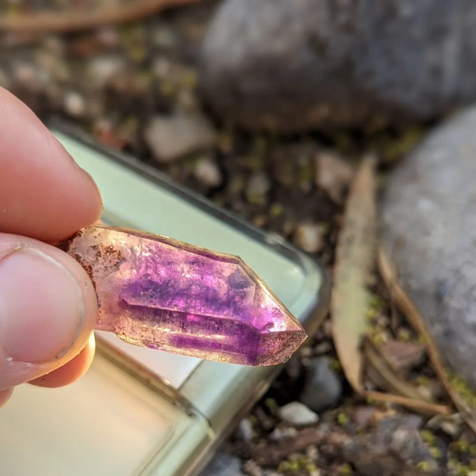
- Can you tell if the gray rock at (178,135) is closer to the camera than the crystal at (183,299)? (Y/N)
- N
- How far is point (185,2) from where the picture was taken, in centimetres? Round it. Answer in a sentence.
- Measured from the camera, point (185,2) is 25 centimeters away.
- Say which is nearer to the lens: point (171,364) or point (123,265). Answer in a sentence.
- Comparing how far point (171,364) and point (123,265) are from the camera, the nearer is point (123,265).
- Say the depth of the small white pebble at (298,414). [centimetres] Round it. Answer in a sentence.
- The z-distance from the camera to the small white pebble at (298,414) is 18 centimeters.
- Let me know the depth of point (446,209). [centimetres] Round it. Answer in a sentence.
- Point (446,209) lies at roughly 19 centimeters from the camera.
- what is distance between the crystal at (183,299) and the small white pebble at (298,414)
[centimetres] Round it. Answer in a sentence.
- The actual distance between the crystal at (183,299) and the small white pebble at (298,414) is close to 5 centimeters.
